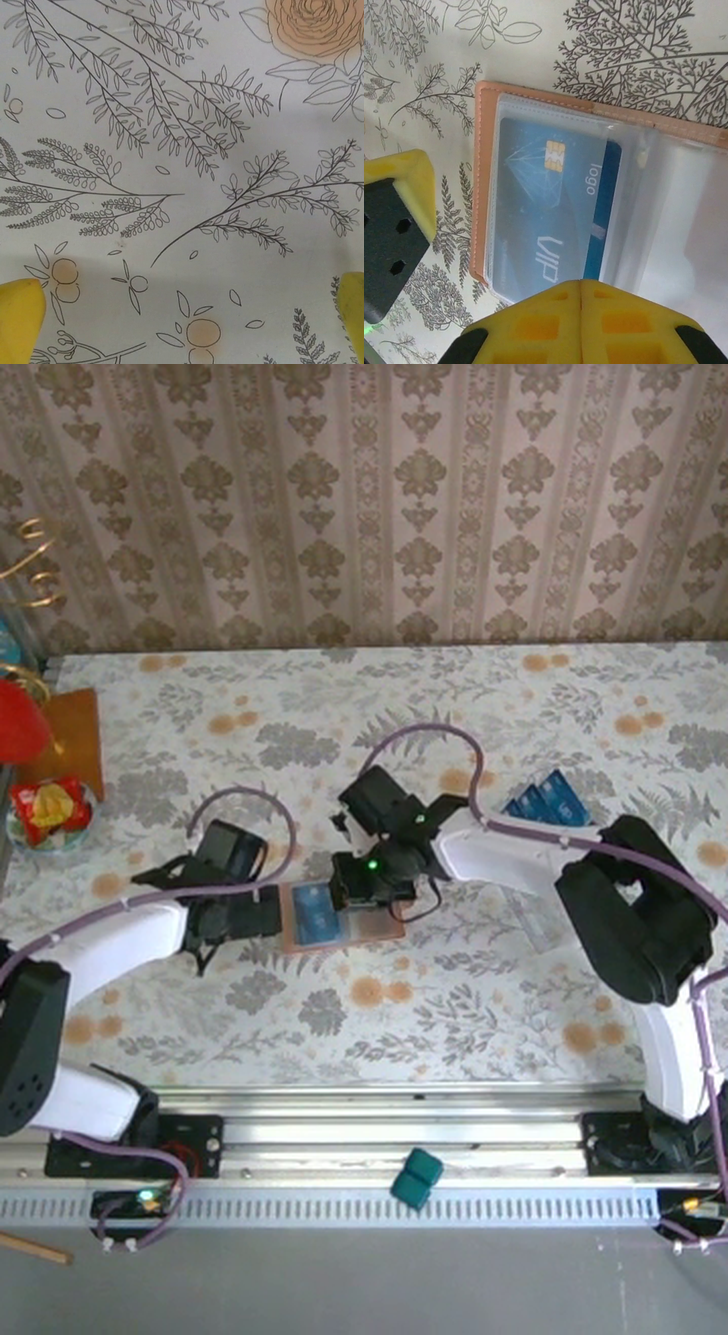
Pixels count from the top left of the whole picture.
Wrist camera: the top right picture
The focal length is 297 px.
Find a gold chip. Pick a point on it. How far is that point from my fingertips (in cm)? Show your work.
Where the fingertips would meet: pixel (580, 294), depth ≈ 9.3 cm
Gold chip: pixel (554, 155), depth ≈ 11.3 cm
Ahead = object depth - fingertip depth = 11.3 - 9.3 = 2.0 cm
Right of the fingertips ≈ -1.0 cm
Down from the fingertips ≈ -4.5 cm
Total distance = √(ahead² + right² + down²) = √(2.0² + (-1.0)² + (-4.5)²) = 5.0 cm
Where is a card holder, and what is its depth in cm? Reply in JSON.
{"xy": [481, 182], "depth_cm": 14.8}
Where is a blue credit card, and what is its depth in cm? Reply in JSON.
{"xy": [552, 205], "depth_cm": 11.8}
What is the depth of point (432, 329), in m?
0.208
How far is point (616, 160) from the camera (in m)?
0.100
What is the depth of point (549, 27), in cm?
11.4
